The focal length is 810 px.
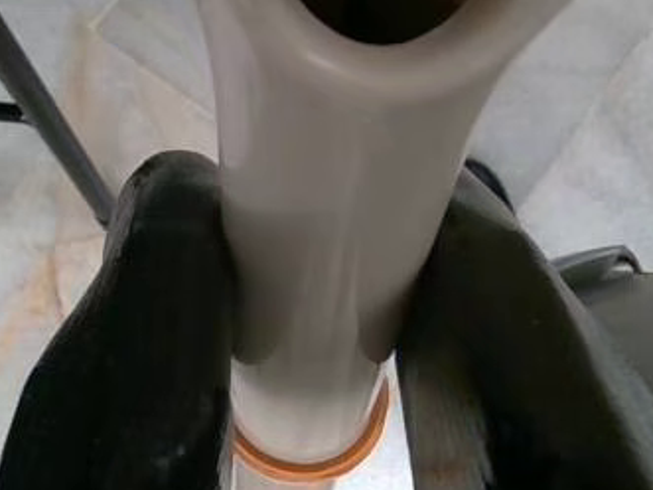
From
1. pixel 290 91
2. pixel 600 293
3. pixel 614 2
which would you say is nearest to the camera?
pixel 290 91

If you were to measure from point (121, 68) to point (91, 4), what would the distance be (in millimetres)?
57

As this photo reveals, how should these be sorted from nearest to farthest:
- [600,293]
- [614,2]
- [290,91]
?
[290,91] → [600,293] → [614,2]

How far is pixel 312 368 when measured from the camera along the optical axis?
0.091 meters

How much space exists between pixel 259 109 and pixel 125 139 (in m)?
0.610

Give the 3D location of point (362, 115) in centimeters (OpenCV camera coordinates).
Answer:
(0.3, -1.0, 6.1)

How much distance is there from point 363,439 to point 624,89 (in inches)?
22.57

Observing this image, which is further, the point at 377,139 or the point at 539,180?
the point at 539,180

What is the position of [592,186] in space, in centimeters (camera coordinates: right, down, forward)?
(20.4, -4.7, 63.9)

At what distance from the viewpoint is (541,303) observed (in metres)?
0.070

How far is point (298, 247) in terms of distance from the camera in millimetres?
74

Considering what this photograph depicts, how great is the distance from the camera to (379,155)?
0.064 meters

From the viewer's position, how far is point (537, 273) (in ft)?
0.243

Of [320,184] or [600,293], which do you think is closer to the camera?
[320,184]

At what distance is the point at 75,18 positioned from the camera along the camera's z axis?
2.057 ft

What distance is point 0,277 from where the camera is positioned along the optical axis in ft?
2.252

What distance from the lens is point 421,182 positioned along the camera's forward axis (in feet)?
0.225

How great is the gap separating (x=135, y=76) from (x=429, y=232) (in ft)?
1.960

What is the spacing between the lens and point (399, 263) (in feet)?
0.255

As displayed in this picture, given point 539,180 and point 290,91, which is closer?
point 290,91

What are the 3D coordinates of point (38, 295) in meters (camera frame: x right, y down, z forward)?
(-0.251, 0.044, 0.687)

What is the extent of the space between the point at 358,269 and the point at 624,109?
0.601 metres
